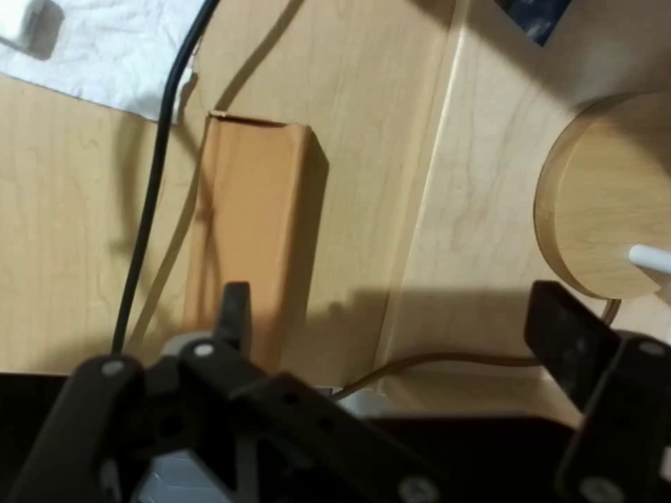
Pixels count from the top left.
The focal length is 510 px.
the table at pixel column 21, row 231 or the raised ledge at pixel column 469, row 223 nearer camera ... table
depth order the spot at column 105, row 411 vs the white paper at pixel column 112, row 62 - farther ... white paper at pixel column 112, row 62
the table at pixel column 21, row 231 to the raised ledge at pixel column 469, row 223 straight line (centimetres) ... 28.9
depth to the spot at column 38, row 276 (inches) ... 11.8
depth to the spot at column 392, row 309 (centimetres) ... 37.3
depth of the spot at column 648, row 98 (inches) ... 14.3
